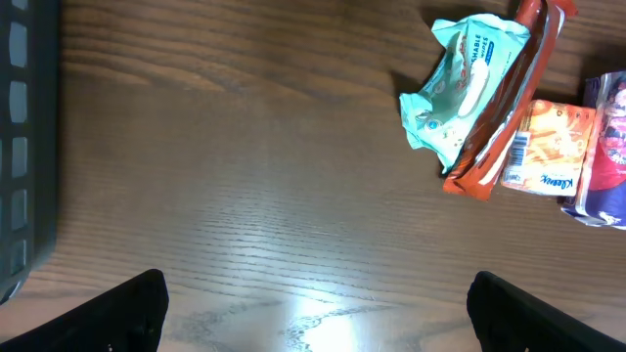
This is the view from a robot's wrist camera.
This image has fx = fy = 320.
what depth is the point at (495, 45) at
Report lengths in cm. 23.0
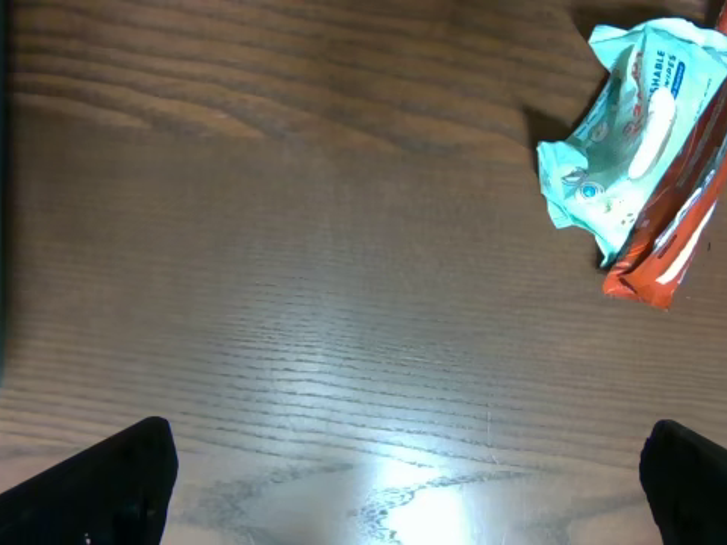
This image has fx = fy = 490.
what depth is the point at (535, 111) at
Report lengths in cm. 26.2
